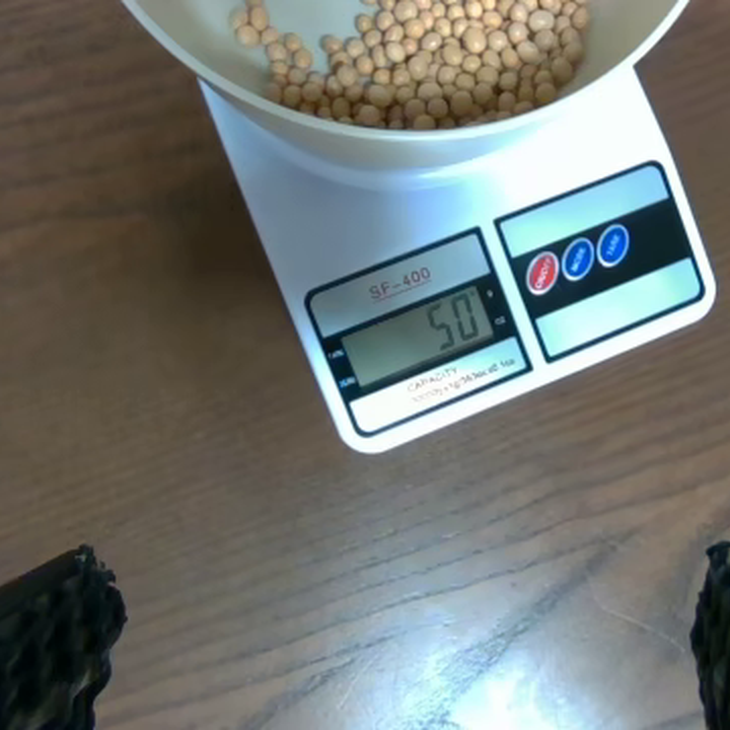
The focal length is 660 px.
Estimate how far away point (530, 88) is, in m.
0.218
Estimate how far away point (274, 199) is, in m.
0.233
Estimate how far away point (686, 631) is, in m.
0.255
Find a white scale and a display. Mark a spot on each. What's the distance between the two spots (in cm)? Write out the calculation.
White scale: at (481, 274), depth ≈ 24.0 cm
Display: at (441, 327), depth ≈ 23.8 cm
Difference across the image ≈ 2.4 cm
Depth difference = 24.0 − 23.8 = 0.2 cm
Straight-line distance = √(difference across the image² + depth difference²) = √(2.4² + 0.2²) = 2.4 cm
